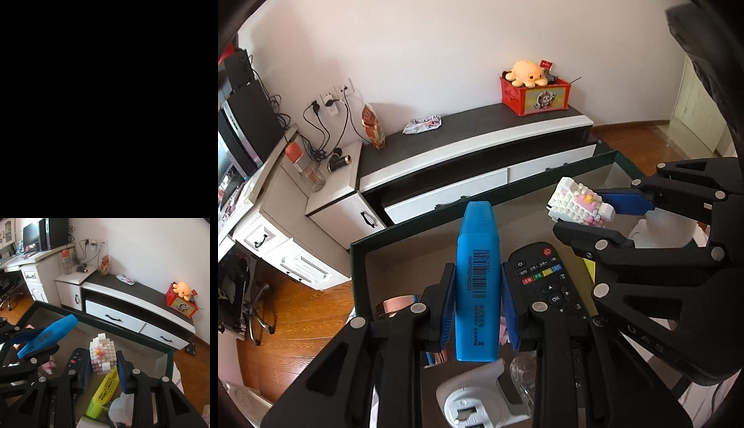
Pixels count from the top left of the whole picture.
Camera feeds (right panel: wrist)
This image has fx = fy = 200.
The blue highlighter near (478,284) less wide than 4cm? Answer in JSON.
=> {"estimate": true}
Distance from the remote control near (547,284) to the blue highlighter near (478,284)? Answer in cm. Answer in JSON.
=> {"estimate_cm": 7.3}
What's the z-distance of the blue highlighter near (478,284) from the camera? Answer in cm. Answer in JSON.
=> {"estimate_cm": 10.2}
